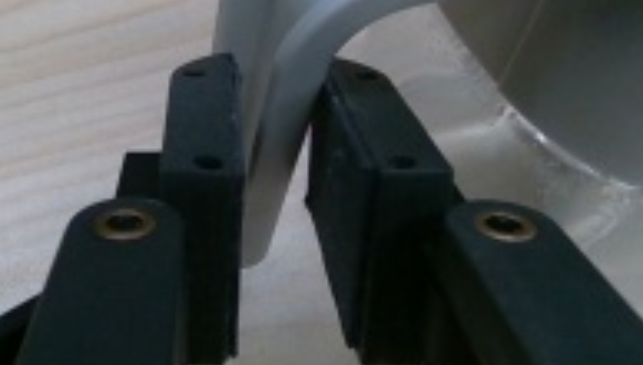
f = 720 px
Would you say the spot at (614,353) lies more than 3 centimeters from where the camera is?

Yep.

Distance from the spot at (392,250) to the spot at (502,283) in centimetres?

1.6

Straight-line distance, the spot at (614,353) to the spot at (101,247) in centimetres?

4.6

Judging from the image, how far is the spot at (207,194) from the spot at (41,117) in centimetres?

10.7

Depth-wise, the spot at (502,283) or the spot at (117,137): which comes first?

spot at (502,283)

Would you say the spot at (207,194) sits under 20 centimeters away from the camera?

Yep.

